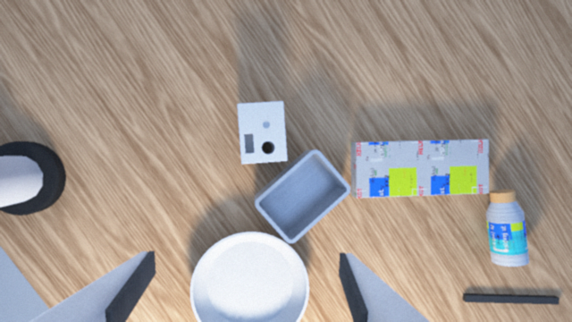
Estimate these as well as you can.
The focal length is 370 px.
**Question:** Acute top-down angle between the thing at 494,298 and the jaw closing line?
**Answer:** approximately 2 deg

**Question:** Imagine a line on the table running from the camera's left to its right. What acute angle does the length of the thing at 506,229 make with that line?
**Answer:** approximately 82 deg

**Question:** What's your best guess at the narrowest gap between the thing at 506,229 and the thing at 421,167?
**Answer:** approximately 0.2 inches

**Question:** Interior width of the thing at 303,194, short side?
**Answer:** approximately 2.4 inches

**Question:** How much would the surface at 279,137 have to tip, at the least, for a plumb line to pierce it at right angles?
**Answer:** approximately 0 deg

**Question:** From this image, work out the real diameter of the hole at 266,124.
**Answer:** approximately 0.3 inches

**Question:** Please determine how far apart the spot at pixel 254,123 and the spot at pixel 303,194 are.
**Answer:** approximately 4.8 inches

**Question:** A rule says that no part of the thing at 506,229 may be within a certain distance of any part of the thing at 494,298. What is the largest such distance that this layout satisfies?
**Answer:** approximately 2.0 inches

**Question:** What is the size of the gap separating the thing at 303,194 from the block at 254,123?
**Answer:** approximately 0.4 inches

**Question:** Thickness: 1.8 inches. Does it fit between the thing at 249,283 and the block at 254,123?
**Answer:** yes

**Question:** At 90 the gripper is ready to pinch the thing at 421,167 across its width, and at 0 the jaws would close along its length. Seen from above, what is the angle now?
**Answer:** approximately 2 deg

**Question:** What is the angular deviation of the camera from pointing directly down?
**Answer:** approximately 5 deg

